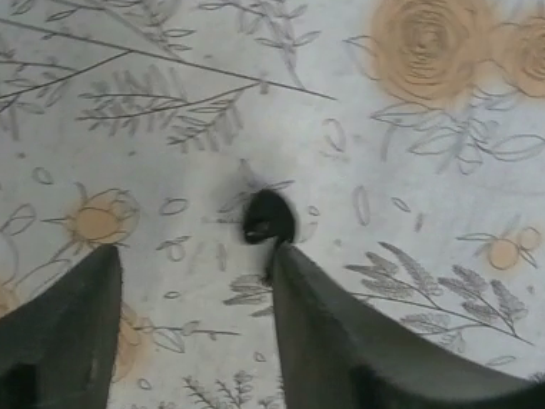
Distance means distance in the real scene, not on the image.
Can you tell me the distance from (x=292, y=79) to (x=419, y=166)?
0.052 meters

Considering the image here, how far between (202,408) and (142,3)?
0.127 m

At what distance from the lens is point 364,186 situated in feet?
0.668

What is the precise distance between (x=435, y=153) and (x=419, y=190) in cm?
1.3

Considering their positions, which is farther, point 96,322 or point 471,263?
point 471,263

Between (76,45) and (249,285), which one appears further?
(249,285)

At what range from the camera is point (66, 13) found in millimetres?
168

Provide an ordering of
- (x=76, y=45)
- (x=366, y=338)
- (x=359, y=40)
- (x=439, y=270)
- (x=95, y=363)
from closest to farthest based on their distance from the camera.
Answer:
(x=366, y=338)
(x=95, y=363)
(x=76, y=45)
(x=359, y=40)
(x=439, y=270)

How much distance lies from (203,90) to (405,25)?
6.8 cm

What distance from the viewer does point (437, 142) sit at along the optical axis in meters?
0.208

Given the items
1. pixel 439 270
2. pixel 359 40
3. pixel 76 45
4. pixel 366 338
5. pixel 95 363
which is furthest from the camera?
pixel 439 270

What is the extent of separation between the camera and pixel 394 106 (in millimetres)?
202

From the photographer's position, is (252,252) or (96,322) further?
(252,252)

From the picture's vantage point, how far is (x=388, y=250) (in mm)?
210

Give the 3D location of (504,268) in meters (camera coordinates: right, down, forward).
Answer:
(0.079, 0.022, 0.224)

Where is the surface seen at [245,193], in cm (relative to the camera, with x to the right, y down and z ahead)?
(-0.9, -0.3, 19.2)

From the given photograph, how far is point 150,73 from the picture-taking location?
178mm

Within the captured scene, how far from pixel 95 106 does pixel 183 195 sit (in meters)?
0.037

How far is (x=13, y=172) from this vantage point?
171mm

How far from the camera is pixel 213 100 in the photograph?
0.184 meters

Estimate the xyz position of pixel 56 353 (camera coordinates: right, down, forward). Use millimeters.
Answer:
(-30, 21, 85)

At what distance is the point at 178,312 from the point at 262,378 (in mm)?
37

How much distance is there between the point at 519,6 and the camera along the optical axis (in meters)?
0.209
